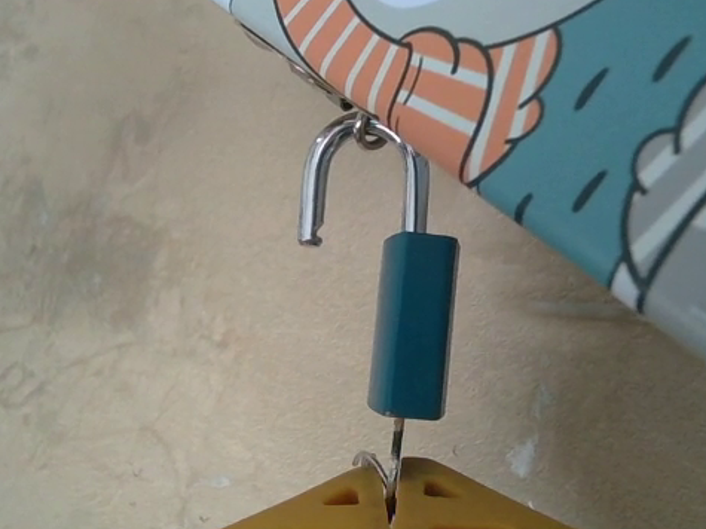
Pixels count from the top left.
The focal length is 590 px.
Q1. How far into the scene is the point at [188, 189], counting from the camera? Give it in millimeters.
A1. I'd say 208 mm.

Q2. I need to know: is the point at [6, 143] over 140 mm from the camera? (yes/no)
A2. Yes.

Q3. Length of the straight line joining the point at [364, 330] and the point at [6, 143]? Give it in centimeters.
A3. It comes to 27.3 cm.

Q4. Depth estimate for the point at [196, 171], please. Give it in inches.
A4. 8.1 in.

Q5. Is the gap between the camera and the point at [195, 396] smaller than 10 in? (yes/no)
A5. Yes.

